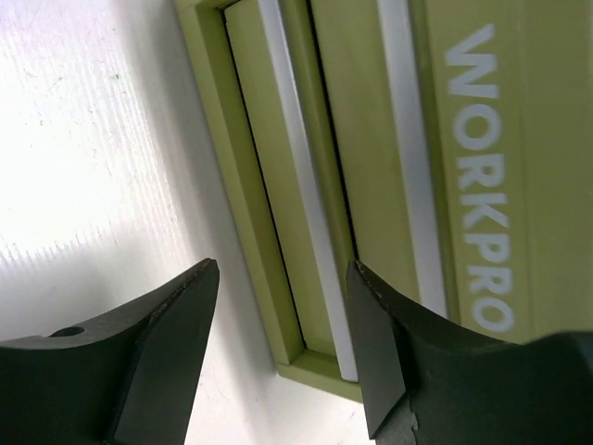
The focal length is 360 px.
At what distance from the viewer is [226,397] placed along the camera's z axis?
250 mm

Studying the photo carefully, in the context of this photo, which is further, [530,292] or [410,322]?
[530,292]

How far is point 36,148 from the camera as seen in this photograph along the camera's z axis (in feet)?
0.532

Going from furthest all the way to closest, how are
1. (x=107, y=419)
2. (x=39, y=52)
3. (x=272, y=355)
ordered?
1. (x=272, y=355)
2. (x=39, y=52)
3. (x=107, y=419)

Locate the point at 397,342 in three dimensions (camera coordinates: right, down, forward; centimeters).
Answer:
(2.2, 2.5, 7.8)

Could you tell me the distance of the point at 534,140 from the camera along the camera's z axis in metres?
0.133

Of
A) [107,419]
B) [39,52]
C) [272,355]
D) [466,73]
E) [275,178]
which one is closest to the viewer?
[107,419]

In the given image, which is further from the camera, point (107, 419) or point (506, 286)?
point (506, 286)

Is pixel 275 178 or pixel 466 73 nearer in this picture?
pixel 466 73

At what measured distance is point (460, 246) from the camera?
164 mm

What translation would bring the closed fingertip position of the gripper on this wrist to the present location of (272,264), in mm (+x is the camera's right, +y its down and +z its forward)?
(-11, 9, 107)

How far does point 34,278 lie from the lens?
0.162m

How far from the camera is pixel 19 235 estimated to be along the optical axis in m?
0.157

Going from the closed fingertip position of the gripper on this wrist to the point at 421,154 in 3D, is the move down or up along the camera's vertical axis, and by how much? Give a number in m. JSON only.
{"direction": "up", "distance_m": 0.049}

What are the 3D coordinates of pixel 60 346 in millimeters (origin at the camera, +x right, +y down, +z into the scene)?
(-40, 20, 61)

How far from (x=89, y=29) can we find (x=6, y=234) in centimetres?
10.7

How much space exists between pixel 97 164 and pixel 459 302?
19.2cm

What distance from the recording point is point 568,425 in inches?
1.37

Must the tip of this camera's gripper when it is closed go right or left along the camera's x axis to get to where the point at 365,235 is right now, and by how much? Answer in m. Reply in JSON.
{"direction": "right", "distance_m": 0.046}

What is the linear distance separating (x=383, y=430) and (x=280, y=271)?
17.6 centimetres

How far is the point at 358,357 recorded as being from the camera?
12.7 cm

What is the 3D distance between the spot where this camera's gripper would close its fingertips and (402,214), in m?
0.071

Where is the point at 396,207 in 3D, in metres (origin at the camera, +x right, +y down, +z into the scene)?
(0.050, -0.010, 0.182)

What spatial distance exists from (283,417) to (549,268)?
0.236 meters

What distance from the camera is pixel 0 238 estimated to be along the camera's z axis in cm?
15.2

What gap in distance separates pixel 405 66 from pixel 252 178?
0.402ft

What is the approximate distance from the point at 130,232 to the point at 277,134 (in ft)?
0.328
